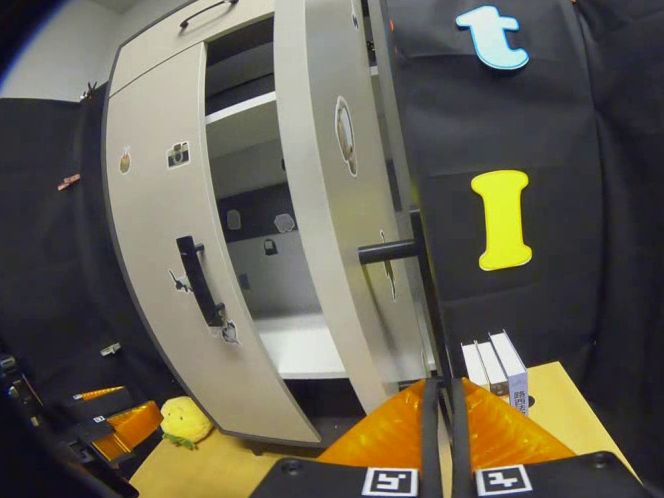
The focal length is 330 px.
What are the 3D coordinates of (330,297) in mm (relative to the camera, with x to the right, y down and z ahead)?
(-1, 21, 125)

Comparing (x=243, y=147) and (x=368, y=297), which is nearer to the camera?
(x=368, y=297)

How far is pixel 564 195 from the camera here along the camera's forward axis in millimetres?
608

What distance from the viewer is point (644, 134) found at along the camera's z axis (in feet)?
1.34

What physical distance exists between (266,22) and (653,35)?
78.8 centimetres

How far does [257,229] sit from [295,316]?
233 millimetres

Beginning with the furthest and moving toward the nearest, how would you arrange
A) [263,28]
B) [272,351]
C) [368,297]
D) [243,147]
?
[243,147] → [272,351] → [263,28] → [368,297]

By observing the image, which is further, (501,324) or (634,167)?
(501,324)

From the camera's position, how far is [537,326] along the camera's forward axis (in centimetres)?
72.5

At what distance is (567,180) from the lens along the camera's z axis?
23.42 inches

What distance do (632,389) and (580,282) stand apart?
47.8 centimetres

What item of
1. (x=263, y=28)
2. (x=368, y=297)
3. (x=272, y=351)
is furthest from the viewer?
(x=272, y=351)

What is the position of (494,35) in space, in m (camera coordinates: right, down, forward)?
(0.330, -0.584, 0.526)

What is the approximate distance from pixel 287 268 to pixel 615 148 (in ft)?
2.84

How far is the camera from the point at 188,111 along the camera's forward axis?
14.42 inches

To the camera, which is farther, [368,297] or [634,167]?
[634,167]

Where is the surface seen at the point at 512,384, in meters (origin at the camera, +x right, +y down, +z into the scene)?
(0.235, 0.223, 0.359)

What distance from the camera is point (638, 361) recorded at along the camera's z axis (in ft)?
1.78

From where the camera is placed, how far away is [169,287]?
447 millimetres

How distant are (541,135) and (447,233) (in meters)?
0.36

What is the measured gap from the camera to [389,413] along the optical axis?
0.349 ft

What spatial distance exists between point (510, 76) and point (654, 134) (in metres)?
0.38

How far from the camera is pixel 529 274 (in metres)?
0.69
